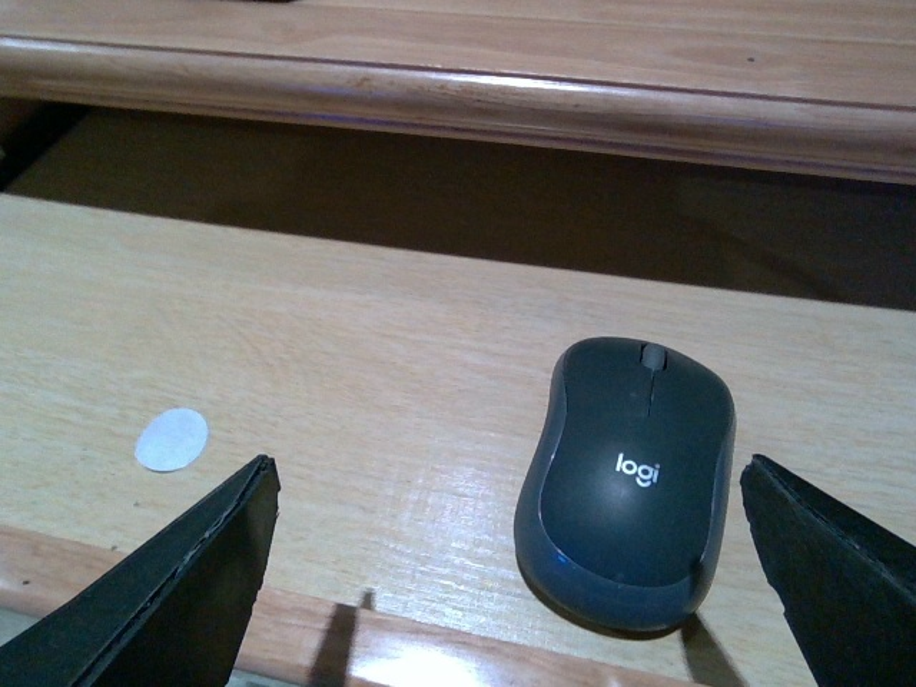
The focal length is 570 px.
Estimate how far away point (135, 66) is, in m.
0.20
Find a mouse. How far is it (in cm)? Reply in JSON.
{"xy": [621, 507], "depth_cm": 14.5}
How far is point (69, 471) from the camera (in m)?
0.19
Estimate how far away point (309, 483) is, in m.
0.18
